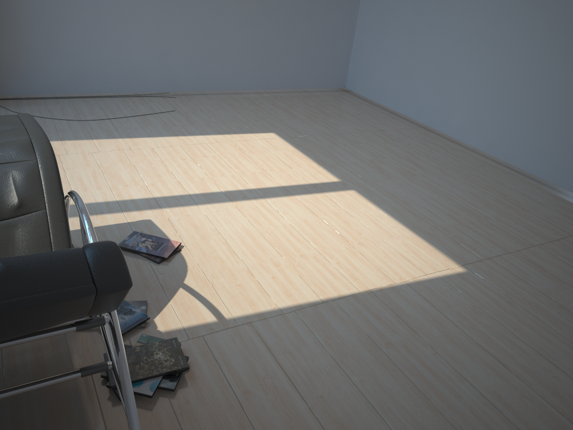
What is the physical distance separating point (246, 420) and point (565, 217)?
3266mm

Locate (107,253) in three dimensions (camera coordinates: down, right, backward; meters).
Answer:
(0.09, -0.42, -1.17)

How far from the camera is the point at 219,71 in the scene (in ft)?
19.6

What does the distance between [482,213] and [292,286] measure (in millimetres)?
1930

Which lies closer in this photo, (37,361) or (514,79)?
(37,361)

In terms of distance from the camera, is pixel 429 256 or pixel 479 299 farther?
pixel 429 256

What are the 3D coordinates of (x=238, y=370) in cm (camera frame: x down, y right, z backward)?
(68, -21, -216)

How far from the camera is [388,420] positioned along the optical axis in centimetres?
201

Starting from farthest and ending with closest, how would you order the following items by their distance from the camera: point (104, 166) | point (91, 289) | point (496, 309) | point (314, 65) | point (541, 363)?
point (314, 65), point (104, 166), point (496, 309), point (541, 363), point (91, 289)

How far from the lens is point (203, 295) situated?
2.59 meters

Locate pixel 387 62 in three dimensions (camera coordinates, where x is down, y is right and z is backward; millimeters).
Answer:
(-1907, 1263, -6205)

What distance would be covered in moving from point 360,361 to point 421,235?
4.63 ft

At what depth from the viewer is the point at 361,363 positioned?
7.48 ft

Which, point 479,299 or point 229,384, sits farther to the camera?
point 479,299

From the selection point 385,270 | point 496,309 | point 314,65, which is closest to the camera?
point 496,309

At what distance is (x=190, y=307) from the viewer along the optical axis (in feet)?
8.19

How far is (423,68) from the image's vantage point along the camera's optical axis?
570 cm

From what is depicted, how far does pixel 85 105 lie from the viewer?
513 centimetres

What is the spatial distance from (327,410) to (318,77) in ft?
17.7

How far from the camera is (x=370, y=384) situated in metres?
2.17

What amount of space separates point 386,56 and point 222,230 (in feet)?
13.2

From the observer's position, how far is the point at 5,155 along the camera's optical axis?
7.31 ft

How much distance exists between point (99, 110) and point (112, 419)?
12.7 feet
